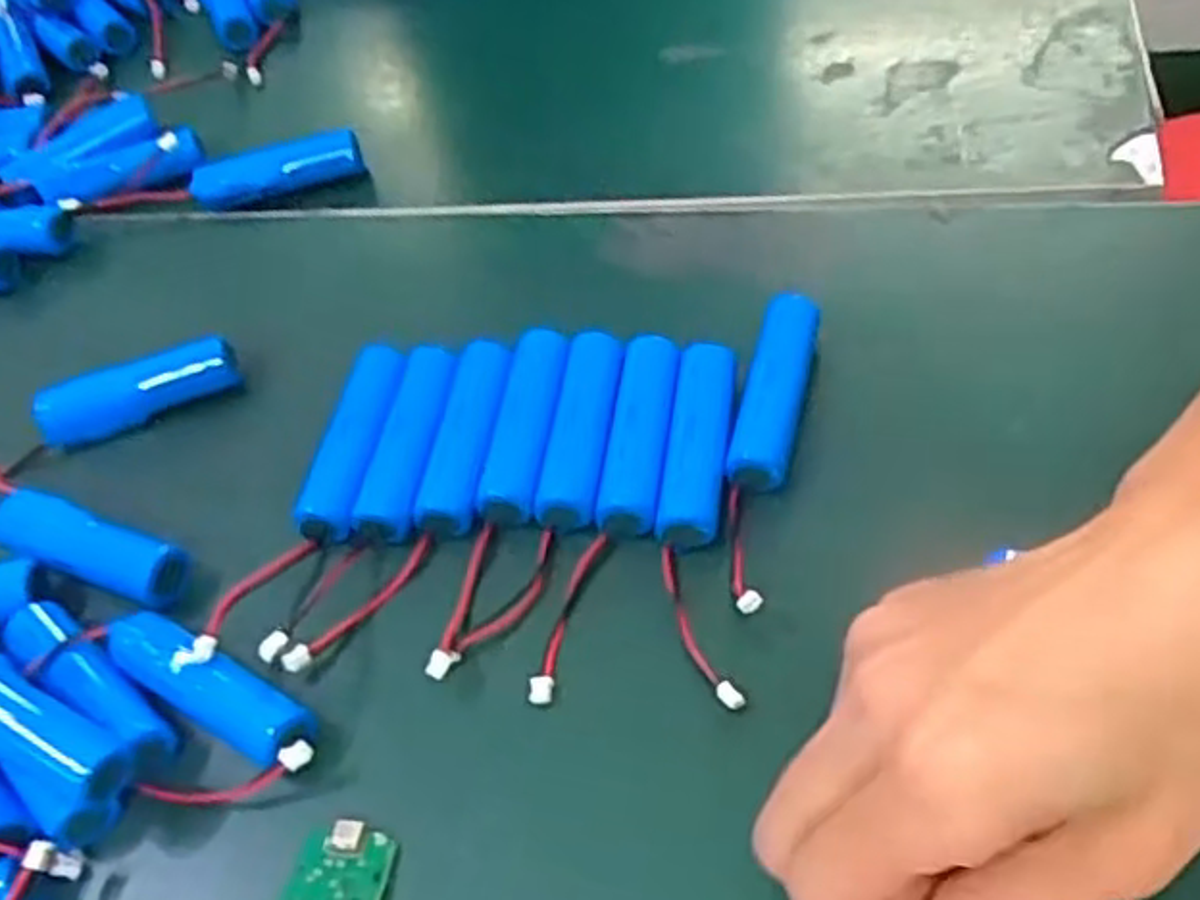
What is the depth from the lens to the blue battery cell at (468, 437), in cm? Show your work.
Edges: (486, 340), (440, 534)
Real size across the view ≈ 6.5 cm
Apparent size = √((486 − 440)² + (534 − 340)²) = 199 px
Focal length ≈ 1120 px
Distance = focal length × real size / apparent size = 1120 × 6.5 / 199 = 36.6 cm
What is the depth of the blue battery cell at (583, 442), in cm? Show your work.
Edges: (600, 331), (560, 530)
Real size across the view ≈ 6.5 cm
Apparent size = √((600 − 560)² + (530 − 331)²) = 203 px
Distance = focal length × real size / apparent size = 1120 × 6.5 / 203 = 35.9 cm
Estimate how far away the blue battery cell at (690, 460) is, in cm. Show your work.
Edges: (710, 343), (684, 551)
Real size across the view ≈ 6.6 cm
Apparent size = √((710 − 684)² + (551 − 343)²) = 210 px
Distance = focal length × real size / apparent size = 1120 × 6.6 / 210 = 35.2 cm
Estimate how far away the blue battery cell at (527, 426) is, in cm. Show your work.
Edges: (543, 329), (500, 523)
Real size across the view ≈ 6.5 cm
Apparent size = √((543 − 500)² + (523 − 329)²) = 199 px
Distance = focal length × real size / apparent size = 1120 × 6.5 / 199 = 36.6 cm
